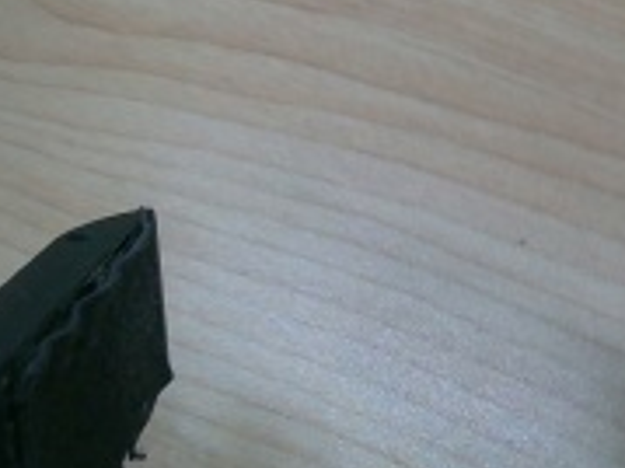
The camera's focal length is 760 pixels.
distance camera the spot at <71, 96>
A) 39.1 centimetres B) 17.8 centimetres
B
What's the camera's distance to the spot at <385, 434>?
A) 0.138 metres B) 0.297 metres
A
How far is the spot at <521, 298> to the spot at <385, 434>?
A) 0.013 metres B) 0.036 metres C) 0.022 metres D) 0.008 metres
B
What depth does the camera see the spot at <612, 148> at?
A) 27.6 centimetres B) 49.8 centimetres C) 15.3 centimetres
C
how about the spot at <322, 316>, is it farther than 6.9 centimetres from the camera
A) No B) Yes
B
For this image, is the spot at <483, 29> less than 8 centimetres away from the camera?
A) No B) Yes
A
